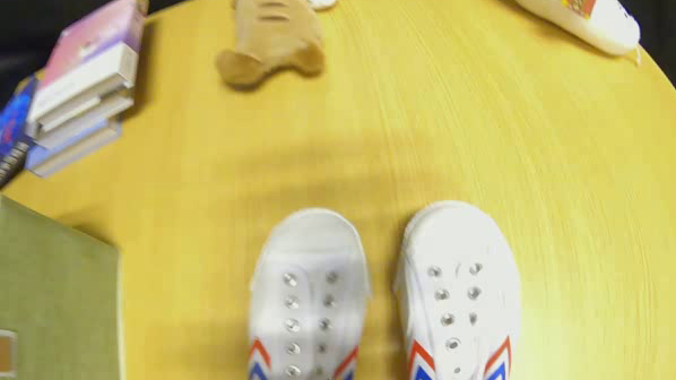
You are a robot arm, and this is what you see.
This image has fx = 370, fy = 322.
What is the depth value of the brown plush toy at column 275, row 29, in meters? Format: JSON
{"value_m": 0.362}
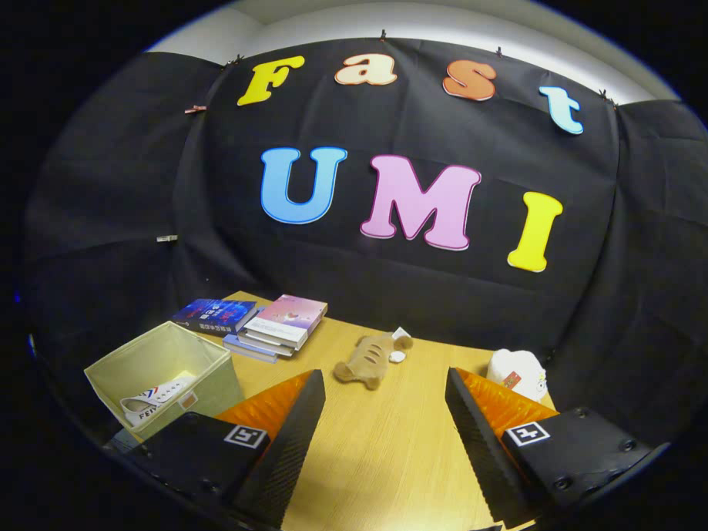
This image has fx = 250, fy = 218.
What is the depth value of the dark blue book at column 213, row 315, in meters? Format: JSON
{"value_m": 0.693}
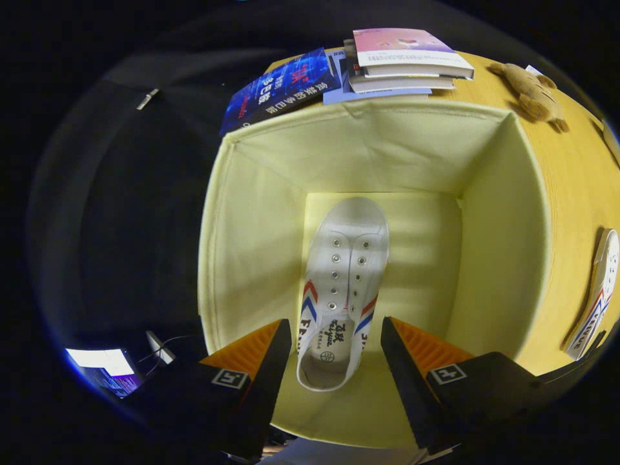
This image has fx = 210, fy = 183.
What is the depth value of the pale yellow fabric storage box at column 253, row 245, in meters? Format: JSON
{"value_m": 0.185}
